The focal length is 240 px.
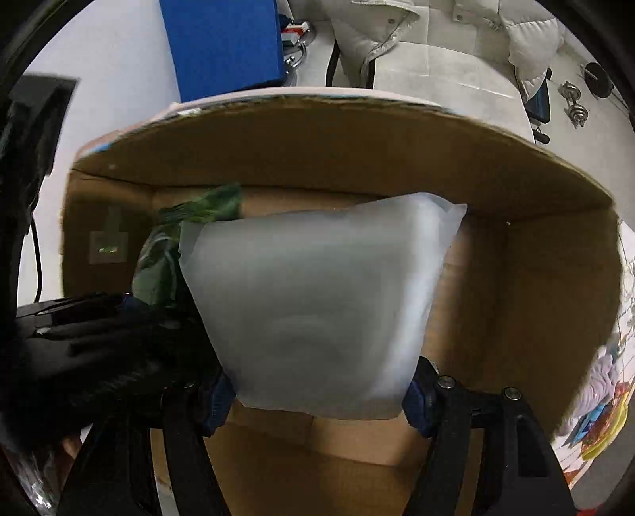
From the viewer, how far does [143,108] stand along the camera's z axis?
35.1cm

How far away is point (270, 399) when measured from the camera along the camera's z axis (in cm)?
9.1

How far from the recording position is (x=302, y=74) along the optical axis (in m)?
0.40

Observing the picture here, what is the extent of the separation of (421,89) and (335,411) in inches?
20.86

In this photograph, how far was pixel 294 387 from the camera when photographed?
8.7cm

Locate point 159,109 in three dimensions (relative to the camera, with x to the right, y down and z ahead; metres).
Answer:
(-0.376, -0.374, 0.395)

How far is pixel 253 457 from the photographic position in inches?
6.49

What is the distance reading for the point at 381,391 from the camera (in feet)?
0.26

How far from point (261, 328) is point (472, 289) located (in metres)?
0.14

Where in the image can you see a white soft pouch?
[318, 302]

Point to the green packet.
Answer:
(166, 253)

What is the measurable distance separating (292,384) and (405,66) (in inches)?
22.05

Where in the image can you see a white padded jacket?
[533, 47]

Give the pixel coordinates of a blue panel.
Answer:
[226,44]

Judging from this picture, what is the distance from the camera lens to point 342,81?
40.7 cm

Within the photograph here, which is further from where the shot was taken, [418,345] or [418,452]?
[418,452]

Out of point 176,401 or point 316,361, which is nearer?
point 176,401

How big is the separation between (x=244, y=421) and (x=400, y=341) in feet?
0.64

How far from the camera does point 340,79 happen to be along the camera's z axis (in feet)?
1.33

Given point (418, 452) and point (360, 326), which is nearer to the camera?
point (360, 326)

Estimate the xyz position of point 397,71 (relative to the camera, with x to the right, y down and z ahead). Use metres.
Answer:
(0.162, -0.396, 0.356)
